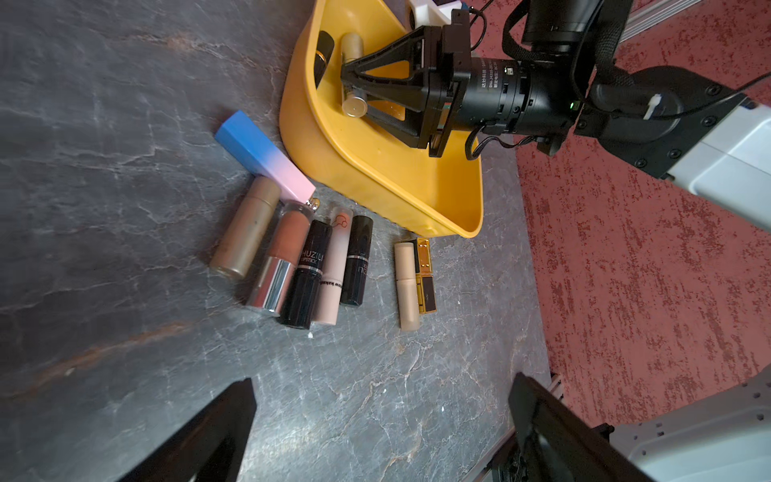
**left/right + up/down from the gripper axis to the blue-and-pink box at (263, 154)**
left by 8.2 cm; up by 5.3 cm

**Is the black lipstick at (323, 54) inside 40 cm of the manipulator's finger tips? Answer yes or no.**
yes

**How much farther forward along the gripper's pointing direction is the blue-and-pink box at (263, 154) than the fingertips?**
roughly 12.8 cm

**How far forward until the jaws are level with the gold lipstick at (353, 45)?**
roughly 24.4 cm

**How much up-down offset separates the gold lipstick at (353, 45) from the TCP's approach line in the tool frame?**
up by 12.5 cm

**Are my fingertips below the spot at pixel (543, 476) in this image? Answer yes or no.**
no

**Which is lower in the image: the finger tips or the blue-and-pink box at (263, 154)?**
the finger tips

